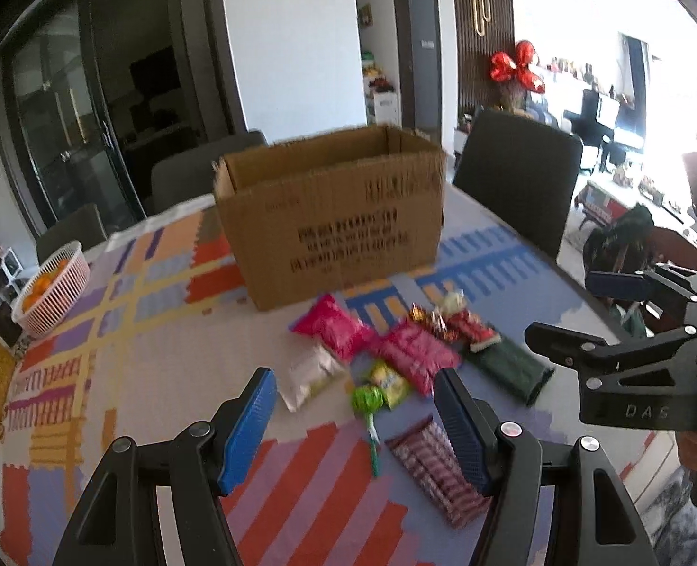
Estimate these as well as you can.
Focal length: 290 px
quick q: point (571, 383) farther from cam than point (531, 293)? -> no
Between point (534, 96) and point (170, 138), how far is it? Answer in mm. No need to be exact. -> 4010
which of point (170, 138) and point (345, 230) does the camera see from farther away -> point (170, 138)
Say whether point (363, 432) is located less than 490 millimetres from the camera that shot this. -> yes
What distance separates point (204, 86) from the camera? Answer in mm. No need to be exact. -> 1109
Checking: how far is point (534, 96) from my camera right now? Answer in mm. No need to be exact. -> 2226
Between point (204, 86) and point (345, 230), how far is it? Answer in mm. No need to be exact. -> 1462
Can you measure point (363, 432) to point (531, 293)? Answer in mm. No need to be exact. -> 257
